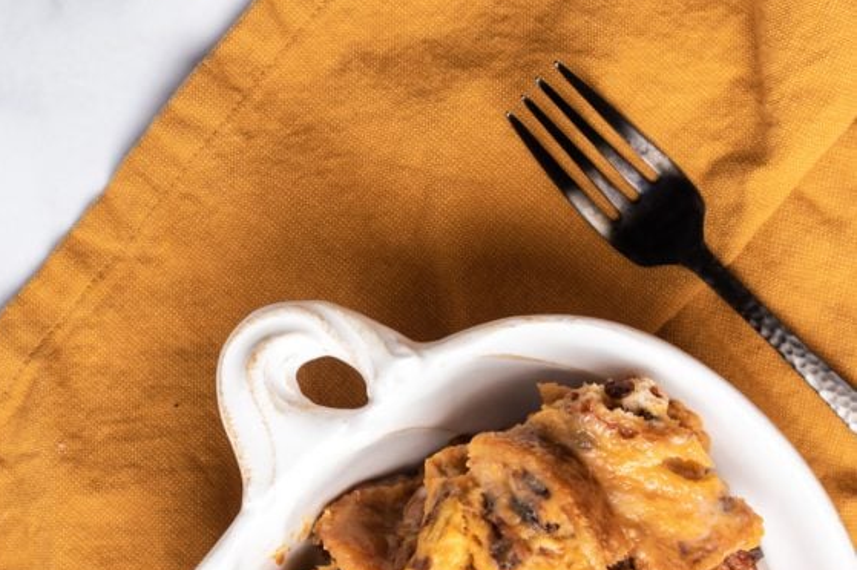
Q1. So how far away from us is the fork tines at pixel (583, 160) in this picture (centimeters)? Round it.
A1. 66 centimeters

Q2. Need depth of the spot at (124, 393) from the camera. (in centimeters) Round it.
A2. 67 centimeters

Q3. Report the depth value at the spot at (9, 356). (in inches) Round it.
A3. 26 inches

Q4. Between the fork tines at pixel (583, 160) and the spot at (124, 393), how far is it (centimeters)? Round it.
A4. 14 centimeters

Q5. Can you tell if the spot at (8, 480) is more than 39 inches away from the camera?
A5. nope

